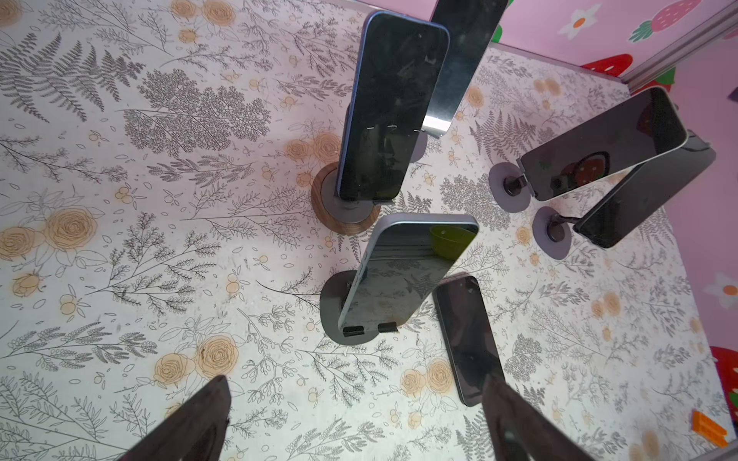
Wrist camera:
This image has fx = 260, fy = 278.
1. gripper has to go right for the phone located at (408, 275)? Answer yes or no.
Yes
